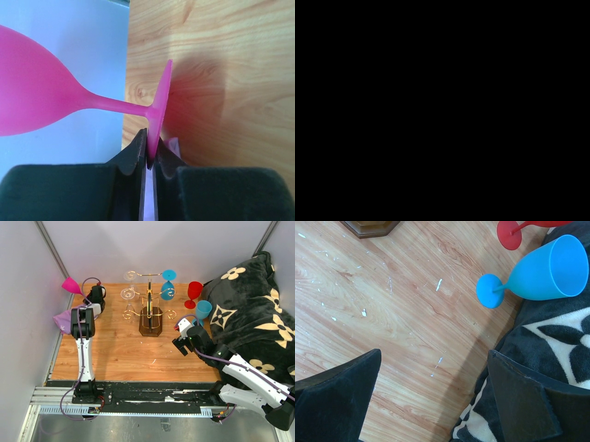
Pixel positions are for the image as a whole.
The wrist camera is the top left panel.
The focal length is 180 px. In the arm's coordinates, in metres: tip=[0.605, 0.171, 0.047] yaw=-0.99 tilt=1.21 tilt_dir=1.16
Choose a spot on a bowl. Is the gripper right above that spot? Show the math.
Bowl: pixel (32, 92)
Spot straight below the gripper: (163, 133)
Gap right in the image ≈ 0.000 m
Gap up in the image ≈ 0.027 m
Image right, in the arm's axes = (cos(yaw), sin(yaw)) = (cos(-0.99), sin(-0.99)) = (0.549, -0.836)
Image up, in the arm's axes = (-sin(yaw), cos(yaw)) = (0.836, 0.549)
Move = gap right × image right + gap up × image up = 0.000 × (0.549, -0.836) + 0.027 × (0.836, 0.549) = (0.023, 0.015) m
New position = tip + move = (0.605, 0.171) + (0.023, 0.015) = (0.628, 0.186) m
Distance to move = √(0.023² + 0.015²) = 0.027 m
Lined up (within 0.02 m)? 0.027 ≥ 0.02, so no
